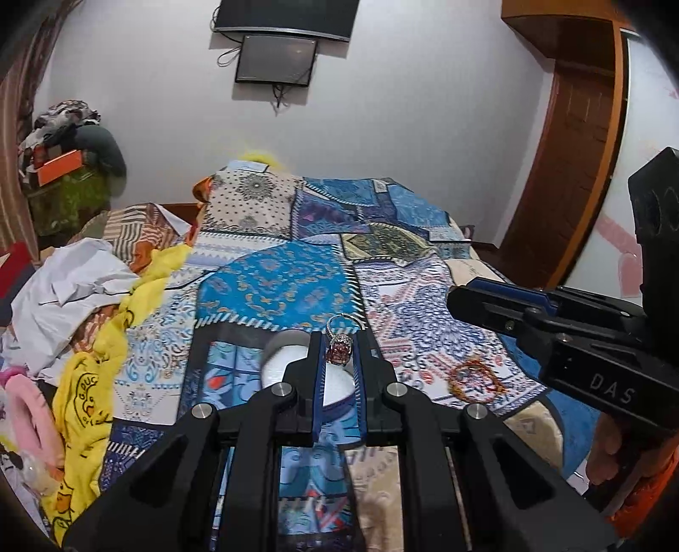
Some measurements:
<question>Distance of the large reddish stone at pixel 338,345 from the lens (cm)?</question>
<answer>13.1 centimeters</answer>
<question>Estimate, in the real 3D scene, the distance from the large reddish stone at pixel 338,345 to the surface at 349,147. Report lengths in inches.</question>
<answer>59.7 inches</answer>
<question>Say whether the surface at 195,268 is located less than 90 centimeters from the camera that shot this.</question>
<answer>Yes</answer>
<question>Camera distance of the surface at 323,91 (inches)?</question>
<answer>46.8 inches</answer>
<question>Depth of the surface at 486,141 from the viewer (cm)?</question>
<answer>154.4 centimeters</answer>
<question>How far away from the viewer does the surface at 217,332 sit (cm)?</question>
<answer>26.5 centimeters</answer>
